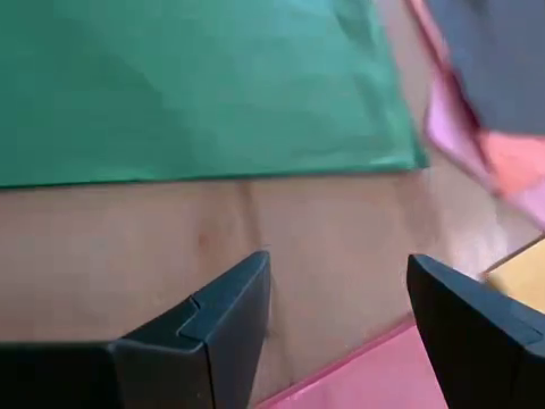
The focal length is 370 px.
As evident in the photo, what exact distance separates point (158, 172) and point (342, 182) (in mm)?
82

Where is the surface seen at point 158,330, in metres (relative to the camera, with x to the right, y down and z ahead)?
(-0.019, 0.021, 0.062)

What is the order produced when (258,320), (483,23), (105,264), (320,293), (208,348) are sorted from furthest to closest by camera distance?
(483,23) → (320,293) → (105,264) → (258,320) → (208,348)

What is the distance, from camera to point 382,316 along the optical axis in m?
0.16

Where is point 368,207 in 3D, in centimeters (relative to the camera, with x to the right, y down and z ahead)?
(4.6, 0.1, 17.4)

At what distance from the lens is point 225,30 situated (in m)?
0.16

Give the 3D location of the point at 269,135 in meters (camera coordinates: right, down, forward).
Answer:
(-0.001, -0.029, 0.159)

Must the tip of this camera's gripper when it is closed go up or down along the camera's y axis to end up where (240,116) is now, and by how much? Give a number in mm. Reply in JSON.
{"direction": "up", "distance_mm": 55}

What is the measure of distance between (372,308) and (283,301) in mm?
45

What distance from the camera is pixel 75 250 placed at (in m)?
0.12

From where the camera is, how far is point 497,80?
0.907 feet

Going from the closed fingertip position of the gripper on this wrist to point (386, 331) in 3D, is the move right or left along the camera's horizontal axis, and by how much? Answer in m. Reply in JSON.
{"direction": "right", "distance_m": 0.029}

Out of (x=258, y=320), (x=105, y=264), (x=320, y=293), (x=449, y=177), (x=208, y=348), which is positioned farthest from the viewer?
(x=449, y=177)

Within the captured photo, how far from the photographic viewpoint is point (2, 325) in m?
0.10

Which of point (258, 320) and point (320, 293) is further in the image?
point (320, 293)

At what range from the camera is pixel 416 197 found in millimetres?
192

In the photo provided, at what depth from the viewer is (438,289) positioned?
0.271 feet

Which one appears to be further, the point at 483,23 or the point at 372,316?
the point at 483,23

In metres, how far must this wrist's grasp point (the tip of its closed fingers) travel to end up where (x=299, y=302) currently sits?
0.04

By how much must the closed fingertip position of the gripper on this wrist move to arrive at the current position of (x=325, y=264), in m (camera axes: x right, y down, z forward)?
(0.001, 0.006, 0.046)

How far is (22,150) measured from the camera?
11.6 cm

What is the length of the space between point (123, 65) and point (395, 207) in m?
0.14

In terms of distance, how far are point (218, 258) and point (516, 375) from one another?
0.321 ft

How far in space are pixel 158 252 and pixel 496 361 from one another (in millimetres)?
101

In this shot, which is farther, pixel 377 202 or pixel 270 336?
pixel 377 202

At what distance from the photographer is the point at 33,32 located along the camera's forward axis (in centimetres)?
12.8

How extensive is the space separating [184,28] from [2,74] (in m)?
0.07
